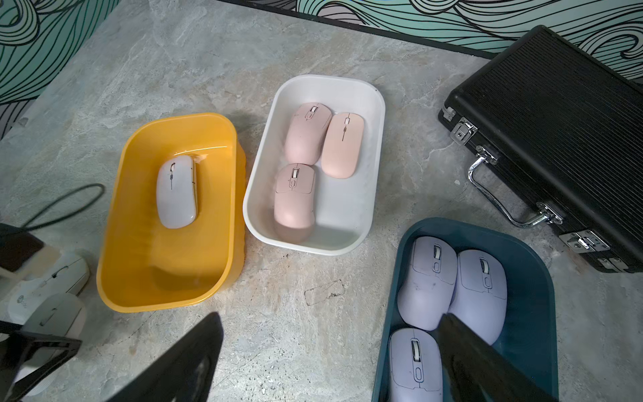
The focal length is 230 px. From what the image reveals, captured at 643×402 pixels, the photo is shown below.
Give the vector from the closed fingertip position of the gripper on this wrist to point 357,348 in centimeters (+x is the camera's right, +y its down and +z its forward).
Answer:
(4.1, 12.7, 19.4)

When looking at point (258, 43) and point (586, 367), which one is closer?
point (586, 367)

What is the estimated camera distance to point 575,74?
0.33 meters

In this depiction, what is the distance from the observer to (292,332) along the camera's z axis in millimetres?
297

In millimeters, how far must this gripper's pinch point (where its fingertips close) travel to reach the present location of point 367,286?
232

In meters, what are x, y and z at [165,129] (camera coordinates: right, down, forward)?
(-0.248, -0.101, 0.349)

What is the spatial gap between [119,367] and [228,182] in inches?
10.40

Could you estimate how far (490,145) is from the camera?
323 millimetres

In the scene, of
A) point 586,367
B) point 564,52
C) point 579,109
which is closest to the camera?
point 586,367

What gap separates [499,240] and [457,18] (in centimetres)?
39.5

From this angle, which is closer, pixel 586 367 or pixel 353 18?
pixel 586 367

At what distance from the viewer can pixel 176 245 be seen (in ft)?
1.12

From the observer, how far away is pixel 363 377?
0.28m

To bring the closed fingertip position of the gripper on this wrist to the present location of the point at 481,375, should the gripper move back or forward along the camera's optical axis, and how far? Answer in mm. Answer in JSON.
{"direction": "back", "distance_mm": 24}

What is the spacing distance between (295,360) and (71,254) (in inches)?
13.87

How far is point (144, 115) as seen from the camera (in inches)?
16.28

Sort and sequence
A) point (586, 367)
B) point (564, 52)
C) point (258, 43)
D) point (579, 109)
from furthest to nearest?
point (258, 43) > point (564, 52) > point (579, 109) > point (586, 367)

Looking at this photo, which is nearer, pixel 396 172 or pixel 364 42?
pixel 396 172

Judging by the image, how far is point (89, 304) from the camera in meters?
0.32

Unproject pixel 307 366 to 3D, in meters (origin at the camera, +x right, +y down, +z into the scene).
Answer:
(-0.022, 0.196, 0.285)

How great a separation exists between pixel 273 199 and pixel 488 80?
1.181 ft

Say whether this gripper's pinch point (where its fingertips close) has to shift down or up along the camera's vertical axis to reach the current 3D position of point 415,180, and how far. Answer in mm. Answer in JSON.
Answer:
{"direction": "up", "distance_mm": 78}

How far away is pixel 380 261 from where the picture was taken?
0.32 meters

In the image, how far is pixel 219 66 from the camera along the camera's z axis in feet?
1.46

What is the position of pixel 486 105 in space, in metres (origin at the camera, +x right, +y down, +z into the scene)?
(0.229, -0.125, 0.322)

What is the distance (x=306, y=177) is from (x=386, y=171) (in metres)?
0.13

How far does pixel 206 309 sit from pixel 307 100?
1.084ft
